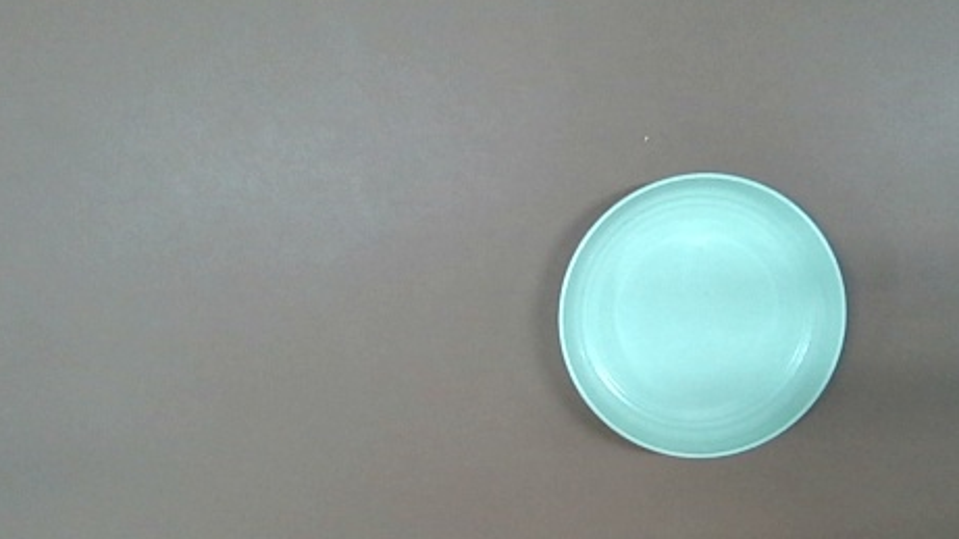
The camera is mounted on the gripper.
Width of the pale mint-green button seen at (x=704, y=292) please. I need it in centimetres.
18.3 centimetres

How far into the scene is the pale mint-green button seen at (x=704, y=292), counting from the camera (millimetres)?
535 millimetres

